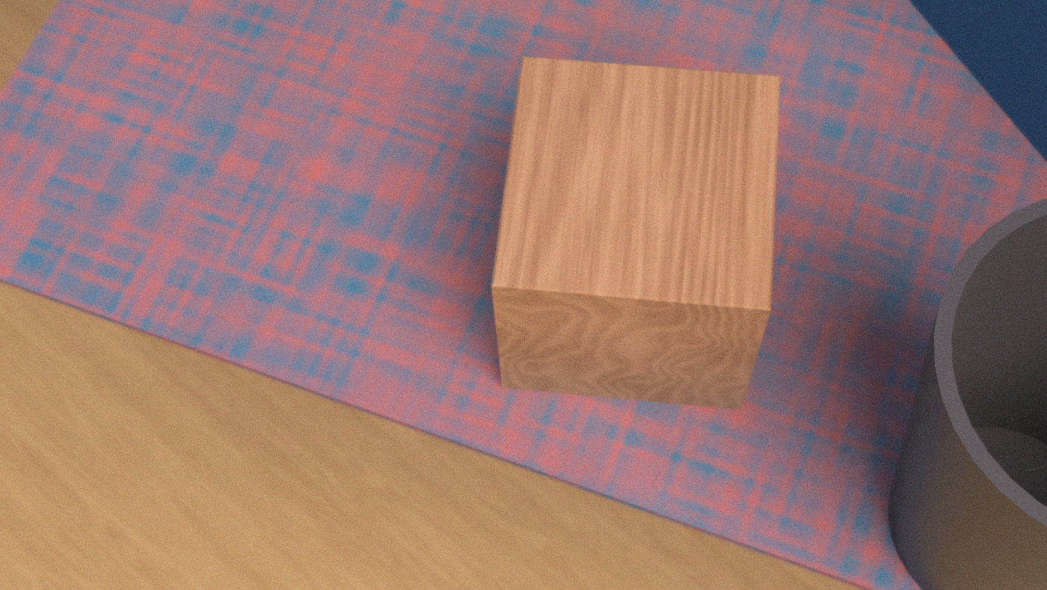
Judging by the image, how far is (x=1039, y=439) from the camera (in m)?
0.334

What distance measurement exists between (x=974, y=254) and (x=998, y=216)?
0.376 ft

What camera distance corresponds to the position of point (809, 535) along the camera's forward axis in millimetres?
330

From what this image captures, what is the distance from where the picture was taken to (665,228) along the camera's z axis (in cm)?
30.1

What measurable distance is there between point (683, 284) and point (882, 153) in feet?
0.342

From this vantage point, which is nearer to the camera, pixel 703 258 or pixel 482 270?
pixel 703 258

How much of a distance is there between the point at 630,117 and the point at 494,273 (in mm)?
47

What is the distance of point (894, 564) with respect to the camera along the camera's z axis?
32.7cm

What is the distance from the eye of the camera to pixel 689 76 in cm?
31.7

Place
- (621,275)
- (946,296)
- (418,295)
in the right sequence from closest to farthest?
(946,296), (621,275), (418,295)

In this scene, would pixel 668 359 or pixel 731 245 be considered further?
pixel 668 359

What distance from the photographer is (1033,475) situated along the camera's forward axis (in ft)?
1.085

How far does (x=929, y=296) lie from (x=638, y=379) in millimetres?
79

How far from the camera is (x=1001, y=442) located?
1.097 ft

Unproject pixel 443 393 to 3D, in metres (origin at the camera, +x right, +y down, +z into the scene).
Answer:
(-0.019, 0.024, 0.348)

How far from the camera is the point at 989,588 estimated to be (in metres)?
0.287

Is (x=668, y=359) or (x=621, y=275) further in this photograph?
(x=668, y=359)

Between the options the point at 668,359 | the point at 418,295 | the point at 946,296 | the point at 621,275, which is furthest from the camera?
the point at 418,295

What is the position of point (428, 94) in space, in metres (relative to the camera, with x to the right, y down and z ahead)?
(-0.025, -0.053, 0.385)

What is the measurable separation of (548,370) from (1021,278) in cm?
10.8

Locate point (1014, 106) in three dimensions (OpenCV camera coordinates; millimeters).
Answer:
(127, -48, 372)

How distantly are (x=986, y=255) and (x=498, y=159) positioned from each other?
150 millimetres

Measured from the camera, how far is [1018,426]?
1.093ft
